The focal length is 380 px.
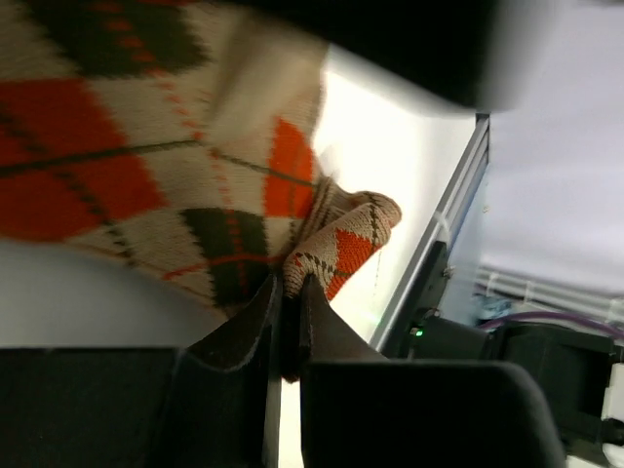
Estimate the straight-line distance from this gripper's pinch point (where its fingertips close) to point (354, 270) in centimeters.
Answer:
2.4

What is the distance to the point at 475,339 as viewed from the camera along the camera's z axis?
0.963 feet

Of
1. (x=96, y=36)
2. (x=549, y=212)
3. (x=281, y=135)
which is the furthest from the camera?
(x=549, y=212)

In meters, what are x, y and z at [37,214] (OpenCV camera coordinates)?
(-0.057, -0.005, 0.079)

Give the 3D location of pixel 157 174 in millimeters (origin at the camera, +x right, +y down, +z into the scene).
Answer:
(-39, -16, 97)

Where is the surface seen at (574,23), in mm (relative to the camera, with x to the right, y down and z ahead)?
(241, -194, 345)

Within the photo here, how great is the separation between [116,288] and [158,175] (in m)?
0.03

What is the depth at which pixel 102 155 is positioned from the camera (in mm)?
85

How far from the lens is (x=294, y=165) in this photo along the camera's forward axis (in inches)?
5.56

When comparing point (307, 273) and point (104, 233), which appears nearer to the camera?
point (104, 233)

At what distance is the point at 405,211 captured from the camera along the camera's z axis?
285 millimetres

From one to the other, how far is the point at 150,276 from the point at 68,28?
0.195 feet

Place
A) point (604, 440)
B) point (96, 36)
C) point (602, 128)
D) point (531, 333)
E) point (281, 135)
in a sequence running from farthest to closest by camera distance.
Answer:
point (602, 128) → point (531, 333) → point (604, 440) → point (281, 135) → point (96, 36)

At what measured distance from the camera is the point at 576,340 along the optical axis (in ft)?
0.81

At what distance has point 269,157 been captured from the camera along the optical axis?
0.13m

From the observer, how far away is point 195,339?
0.13m

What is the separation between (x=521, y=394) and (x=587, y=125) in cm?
48.6

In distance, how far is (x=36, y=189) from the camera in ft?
0.26

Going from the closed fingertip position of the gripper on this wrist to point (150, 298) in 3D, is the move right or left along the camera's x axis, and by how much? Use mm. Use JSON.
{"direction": "left", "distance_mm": 42}

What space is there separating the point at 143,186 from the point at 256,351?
5.1 cm

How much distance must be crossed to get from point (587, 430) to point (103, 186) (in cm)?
27.5

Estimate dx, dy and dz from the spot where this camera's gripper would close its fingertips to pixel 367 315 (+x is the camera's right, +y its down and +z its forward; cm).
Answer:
(4.5, 3.7, 11.6)

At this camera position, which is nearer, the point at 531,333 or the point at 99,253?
the point at 99,253

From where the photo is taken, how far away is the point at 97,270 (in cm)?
9.9

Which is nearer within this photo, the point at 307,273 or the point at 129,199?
the point at 129,199

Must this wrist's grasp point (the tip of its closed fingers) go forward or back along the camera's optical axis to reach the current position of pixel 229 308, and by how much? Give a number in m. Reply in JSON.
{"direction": "back", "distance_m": 0.020}

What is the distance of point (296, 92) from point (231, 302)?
75mm
